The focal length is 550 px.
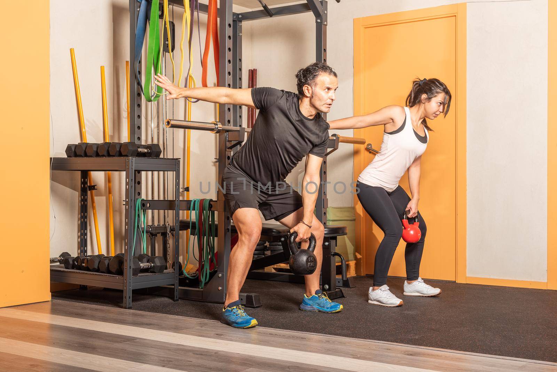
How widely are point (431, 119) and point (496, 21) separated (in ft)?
2.84

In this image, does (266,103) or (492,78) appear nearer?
(266,103)

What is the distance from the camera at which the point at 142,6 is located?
12.3 ft

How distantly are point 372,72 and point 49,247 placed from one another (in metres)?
2.88

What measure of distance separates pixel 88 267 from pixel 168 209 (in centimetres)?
61

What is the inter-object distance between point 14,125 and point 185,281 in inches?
59.6

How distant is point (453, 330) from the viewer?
2691 mm

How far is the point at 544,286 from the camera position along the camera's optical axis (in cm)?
399

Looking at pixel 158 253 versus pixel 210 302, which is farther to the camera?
pixel 158 253

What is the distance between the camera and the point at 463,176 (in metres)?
4.27

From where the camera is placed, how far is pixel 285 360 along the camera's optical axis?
6.91ft

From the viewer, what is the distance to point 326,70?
2.83 meters

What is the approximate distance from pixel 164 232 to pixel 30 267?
978mm

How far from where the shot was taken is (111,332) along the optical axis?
2.53 meters

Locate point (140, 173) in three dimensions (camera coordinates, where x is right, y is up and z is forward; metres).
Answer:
(-0.93, 0.09, 3.71)

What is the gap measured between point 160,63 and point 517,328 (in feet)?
8.52

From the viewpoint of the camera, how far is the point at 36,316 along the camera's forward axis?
112 inches

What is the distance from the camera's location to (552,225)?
3.97 metres

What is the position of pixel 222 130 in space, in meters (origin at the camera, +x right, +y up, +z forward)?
(-0.32, 0.32, 3.17)

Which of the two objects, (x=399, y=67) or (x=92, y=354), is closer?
(x=92, y=354)

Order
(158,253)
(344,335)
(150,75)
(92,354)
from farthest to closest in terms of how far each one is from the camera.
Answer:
(158,253)
(150,75)
(344,335)
(92,354)

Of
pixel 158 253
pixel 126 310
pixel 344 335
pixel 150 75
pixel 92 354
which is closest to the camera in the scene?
pixel 92 354

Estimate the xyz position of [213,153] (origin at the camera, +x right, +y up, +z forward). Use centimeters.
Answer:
(-59, 30, 498)
